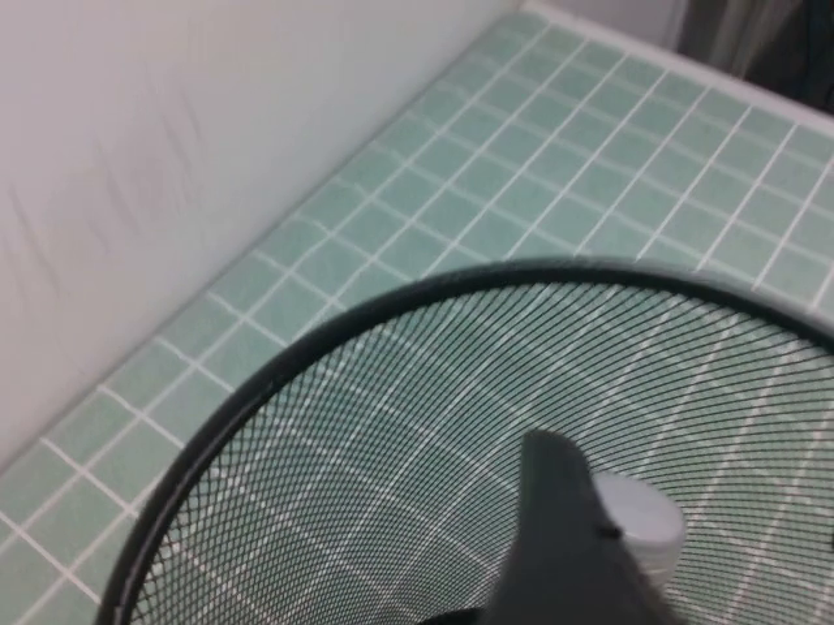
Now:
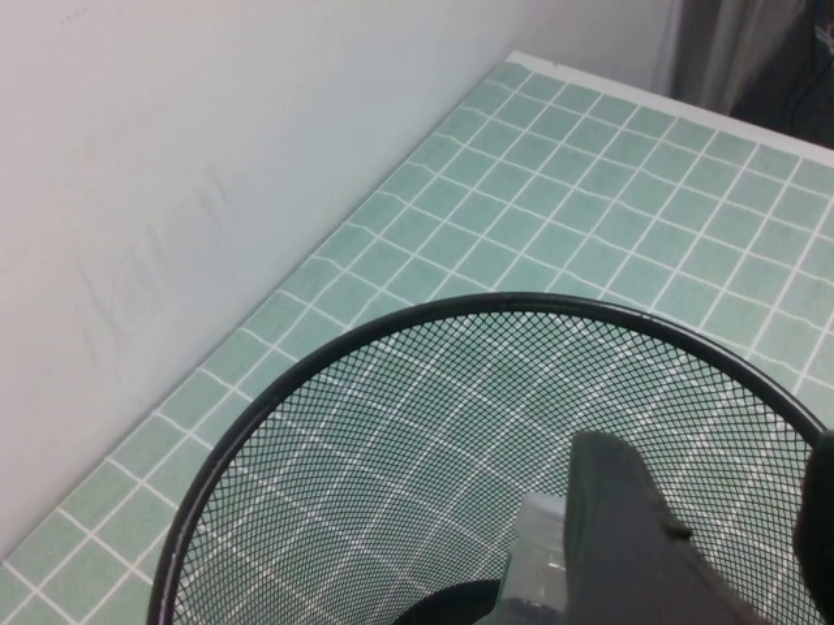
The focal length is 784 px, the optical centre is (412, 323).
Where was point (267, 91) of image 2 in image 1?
[257, 12]
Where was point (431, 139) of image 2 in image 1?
[434, 91]
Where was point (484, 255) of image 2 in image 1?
[490, 227]
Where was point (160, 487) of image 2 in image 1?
[106, 479]
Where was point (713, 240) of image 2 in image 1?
[747, 226]
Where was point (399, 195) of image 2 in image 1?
[396, 152]
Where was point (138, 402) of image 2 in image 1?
[82, 376]
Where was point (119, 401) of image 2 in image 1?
[58, 374]
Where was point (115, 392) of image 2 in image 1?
[54, 363]
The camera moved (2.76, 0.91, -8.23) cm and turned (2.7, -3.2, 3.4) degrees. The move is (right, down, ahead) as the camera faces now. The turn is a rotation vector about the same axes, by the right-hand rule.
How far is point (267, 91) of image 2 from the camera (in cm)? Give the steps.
In image 1: (257, 12)
Lens distortion: small
Corrected for the turn = (257, 12) rotated by (-2.7, 3.2, -3.4) degrees = (288, 65)
Parallax in y = 65 - 91 = -26 px
Pixels from centre = 65 - 323 = -258 px
Depth = (focal length · move down - pixels from centre · move ahead) / parallax = (784 · 0.91 - (-258) · (-8.23)) / (-26) = (713.44 - 2123.34) / (-26) = -1409.9 / (-26) = 54.2 cm
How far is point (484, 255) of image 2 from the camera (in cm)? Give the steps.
In image 1: (490, 227)
Lens distortion: small
Corrected for the turn = (490, 227) rotated by (-2.7, 3.2, -3.4) degrees = (529, 258)
Parallax in x = 529 - 484 = 45 px
Pixels from centre = 529 - 412 = 117 px
Depth = (focal length · move right - pixels from centre · move ahead) / parallax = (784 · 2.76 - 117 · (-8.23)) / 45 = (2163.84 - (-962.91)) / 45 = 3126.75 / 45 = 69.5 cm
